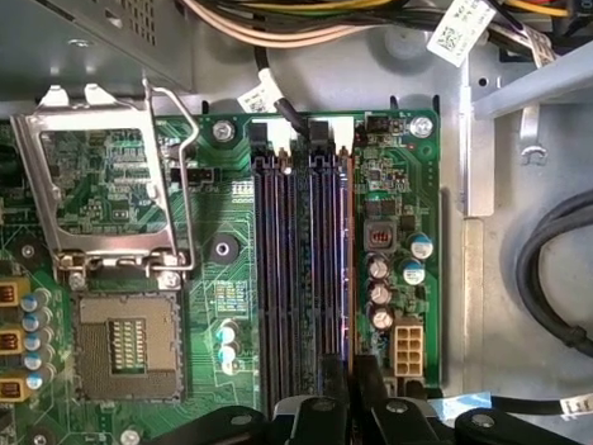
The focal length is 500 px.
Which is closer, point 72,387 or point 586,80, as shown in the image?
point 586,80

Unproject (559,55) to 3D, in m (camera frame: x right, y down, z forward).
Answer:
(0.083, -0.053, 0.154)

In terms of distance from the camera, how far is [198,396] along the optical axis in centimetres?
19.4

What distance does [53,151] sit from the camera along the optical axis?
0.585 ft

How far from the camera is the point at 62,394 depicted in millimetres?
197

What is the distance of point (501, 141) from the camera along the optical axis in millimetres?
191

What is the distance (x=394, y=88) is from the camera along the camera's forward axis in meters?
0.19

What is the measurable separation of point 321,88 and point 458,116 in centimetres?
5.3

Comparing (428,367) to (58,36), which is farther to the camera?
(428,367)

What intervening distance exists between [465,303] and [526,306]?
23 mm

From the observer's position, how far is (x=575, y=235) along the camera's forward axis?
19.4 cm

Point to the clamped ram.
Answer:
[356,393]

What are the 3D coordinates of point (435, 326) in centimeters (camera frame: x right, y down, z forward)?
(5.2, 3.9, 18.6)

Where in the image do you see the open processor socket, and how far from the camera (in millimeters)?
[132,342], 193 millimeters

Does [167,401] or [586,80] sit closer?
[586,80]

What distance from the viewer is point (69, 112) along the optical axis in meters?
0.16

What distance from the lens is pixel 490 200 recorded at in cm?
18.5

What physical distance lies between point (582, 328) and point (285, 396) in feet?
0.37

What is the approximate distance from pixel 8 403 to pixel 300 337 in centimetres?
11.9
